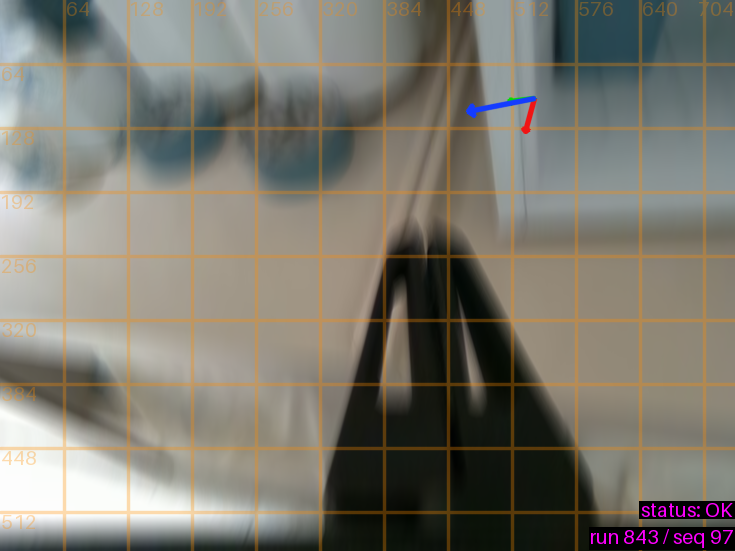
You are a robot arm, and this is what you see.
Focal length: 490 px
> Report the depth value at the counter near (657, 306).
About 35.0 centimeters.
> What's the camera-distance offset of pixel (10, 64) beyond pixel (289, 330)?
About 18.6 centimeters.
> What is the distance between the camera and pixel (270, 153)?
About 51.3 centimeters.
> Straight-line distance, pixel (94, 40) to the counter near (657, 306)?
About 76.0 centimeters.
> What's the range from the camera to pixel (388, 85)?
About 57.2 centimeters.
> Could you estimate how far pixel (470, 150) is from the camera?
About 49.5 centimeters.
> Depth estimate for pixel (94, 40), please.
About 69.3 centimeters.
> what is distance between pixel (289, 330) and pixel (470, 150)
About 25.0 centimeters.
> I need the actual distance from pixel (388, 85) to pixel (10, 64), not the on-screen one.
About 46.3 centimeters.
